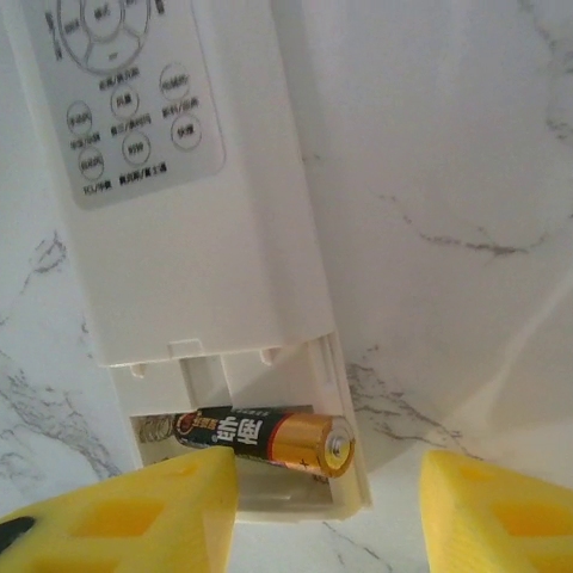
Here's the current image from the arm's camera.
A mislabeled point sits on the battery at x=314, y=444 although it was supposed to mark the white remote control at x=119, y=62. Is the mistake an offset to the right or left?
right

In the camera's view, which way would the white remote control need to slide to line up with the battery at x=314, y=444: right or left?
right

